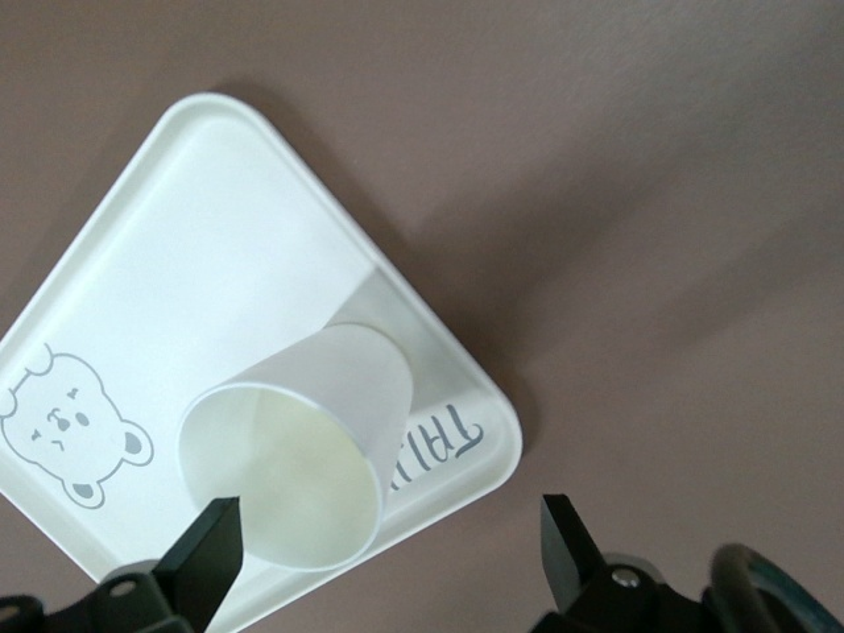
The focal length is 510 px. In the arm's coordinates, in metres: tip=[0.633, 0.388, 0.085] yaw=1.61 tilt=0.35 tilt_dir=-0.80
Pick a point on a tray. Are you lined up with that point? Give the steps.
Tray: pixel (198, 238)
Spot straight below the gripper: (391, 504)
Gap right in the image ~ -0.119 m
Gap up in the image ~ 0.068 m
Image right, in the arm's axes = (cos(yaw), sin(yaw)) = (cos(1.61), sin(1.61)) = (-0.039, 0.999)
Image up, in the arm's axes = (-sin(yaw), cos(yaw)) = (-0.999, -0.039)
Move = gap right * image right + gap up * image up = -0.119 * (-0.039, 0.999) + 0.068 * (-0.999, -0.039) = (-0.063, -0.122) m
Goal = tip + move = (0.633, 0.388) + (-0.063, -0.122) = (0.570, 0.266) m
Distance to move = sqrt((-0.063)**2 + (-0.122)**2) = 0.137 m
Lined up (within 0.02 m)? 0.137 >= 0.02, so no
